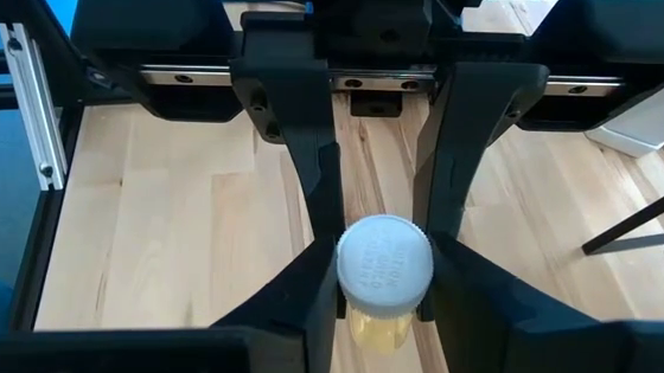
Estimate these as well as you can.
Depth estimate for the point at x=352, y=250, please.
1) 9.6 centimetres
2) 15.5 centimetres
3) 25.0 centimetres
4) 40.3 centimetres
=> 1)
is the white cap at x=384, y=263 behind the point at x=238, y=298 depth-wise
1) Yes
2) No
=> 2)
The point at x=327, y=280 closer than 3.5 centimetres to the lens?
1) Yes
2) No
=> 2)
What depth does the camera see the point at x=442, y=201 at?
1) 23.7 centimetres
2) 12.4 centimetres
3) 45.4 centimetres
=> 2)
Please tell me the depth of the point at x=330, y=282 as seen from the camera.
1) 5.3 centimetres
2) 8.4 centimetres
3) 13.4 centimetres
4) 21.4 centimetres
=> 2)
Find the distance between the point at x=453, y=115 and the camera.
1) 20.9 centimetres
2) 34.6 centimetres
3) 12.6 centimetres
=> 3)
